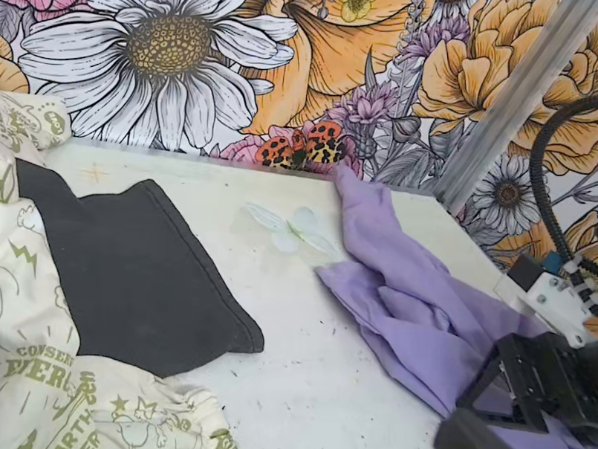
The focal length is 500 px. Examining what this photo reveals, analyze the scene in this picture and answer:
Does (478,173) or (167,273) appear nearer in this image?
(167,273)

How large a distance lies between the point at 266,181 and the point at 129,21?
273 millimetres

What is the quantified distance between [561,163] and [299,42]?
0.438 m

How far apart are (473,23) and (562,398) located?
50.6 centimetres

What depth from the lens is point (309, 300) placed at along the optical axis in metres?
0.559

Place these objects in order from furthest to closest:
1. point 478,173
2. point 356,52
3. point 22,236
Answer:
1. point 478,173
2. point 356,52
3. point 22,236

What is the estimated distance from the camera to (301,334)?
0.516 metres

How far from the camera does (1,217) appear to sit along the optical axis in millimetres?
276

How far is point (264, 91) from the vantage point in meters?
0.682

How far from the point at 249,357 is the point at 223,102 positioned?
0.340m

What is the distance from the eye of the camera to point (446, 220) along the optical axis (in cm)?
85.9

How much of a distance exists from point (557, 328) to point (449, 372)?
0.315 ft

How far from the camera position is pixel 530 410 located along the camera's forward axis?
448mm

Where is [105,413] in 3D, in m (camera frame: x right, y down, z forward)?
(-0.133, 0.119, 0.335)

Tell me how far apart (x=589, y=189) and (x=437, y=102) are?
230mm

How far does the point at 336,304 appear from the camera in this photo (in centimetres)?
57.9

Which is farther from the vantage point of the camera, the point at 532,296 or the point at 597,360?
the point at 532,296

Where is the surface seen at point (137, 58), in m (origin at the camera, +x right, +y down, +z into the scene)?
(-0.199, -0.191, 0.571)

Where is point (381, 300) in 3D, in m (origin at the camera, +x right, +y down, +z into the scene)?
(0.082, 0.073, 0.588)

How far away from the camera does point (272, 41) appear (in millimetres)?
637

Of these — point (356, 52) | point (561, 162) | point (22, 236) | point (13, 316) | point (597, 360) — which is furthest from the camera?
point (561, 162)

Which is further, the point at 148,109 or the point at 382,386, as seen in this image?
the point at 148,109

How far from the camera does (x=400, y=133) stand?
33.14 inches
